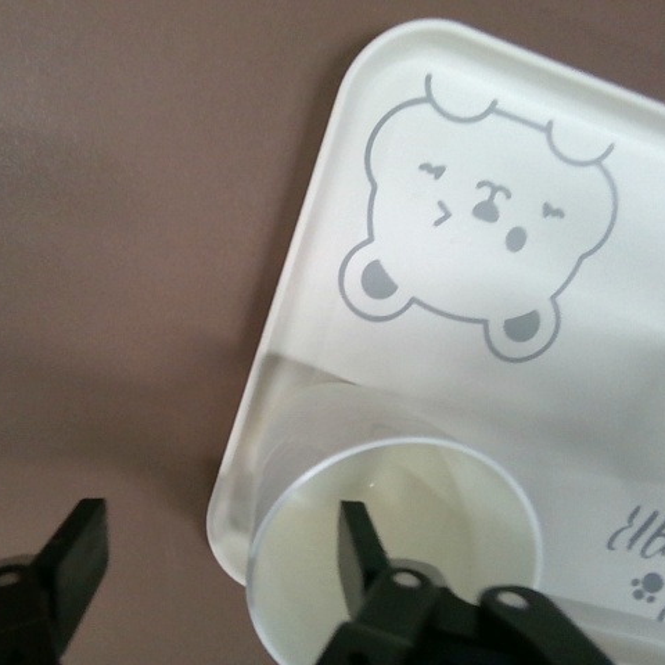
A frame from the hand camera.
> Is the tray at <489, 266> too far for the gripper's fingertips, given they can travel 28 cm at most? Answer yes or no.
No.
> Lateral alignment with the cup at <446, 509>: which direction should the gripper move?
Right.
